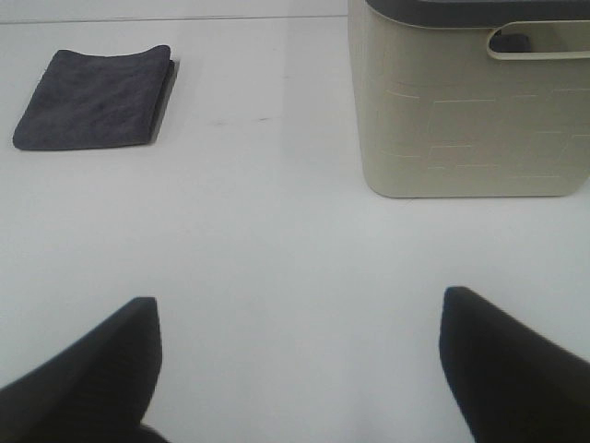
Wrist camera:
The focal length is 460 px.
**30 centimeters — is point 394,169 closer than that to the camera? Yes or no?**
no

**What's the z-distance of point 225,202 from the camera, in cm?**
about 45.1 centimeters

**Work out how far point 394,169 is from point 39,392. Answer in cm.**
about 36.7 centimeters

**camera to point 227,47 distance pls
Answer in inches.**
about 24.7 inches

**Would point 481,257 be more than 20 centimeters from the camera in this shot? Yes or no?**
yes

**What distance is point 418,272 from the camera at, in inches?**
about 15.4 inches

